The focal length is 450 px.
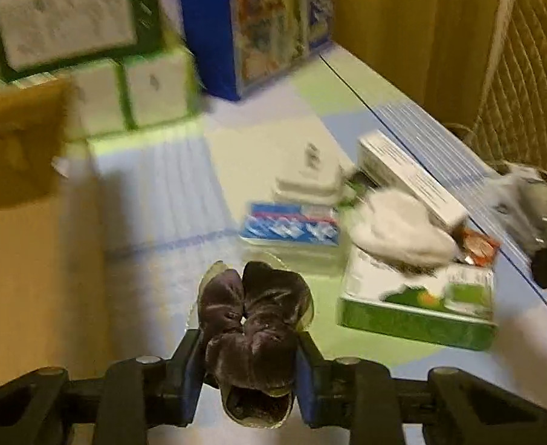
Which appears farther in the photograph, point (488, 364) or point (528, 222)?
point (488, 364)

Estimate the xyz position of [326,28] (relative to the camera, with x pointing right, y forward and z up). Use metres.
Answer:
(0.092, 0.721, 0.331)

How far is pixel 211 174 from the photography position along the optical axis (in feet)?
1.554

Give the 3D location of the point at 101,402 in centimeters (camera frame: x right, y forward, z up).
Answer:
(-3.3, 7.8, -3.5)

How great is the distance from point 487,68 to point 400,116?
0.612 meters

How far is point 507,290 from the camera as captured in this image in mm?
347

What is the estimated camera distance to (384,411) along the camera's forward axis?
78 millimetres

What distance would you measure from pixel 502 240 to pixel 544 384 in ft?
0.521

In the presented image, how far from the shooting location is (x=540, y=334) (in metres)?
0.309

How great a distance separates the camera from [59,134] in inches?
15.82

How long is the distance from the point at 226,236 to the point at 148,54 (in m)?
0.255

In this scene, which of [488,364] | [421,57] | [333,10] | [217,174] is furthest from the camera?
[421,57]

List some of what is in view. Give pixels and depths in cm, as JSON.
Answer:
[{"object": "dark purple velvet scrunchie", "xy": [253, 324], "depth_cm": 14.5}, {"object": "white carton", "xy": [413, 180], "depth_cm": 39.0}, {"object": "blue-and-white pack", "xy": [292, 224], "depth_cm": 36.8}, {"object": "white cloth", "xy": [401, 227], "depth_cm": 32.6}, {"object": "blue box", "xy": [255, 5], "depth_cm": 54.1}, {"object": "green tin", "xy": [418, 313], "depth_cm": 29.7}]

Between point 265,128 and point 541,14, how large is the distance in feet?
2.175

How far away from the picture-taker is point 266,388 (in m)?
0.132

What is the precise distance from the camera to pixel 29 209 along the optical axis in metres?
0.424

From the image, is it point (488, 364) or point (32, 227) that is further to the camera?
point (32, 227)

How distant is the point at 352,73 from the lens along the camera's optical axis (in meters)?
0.677
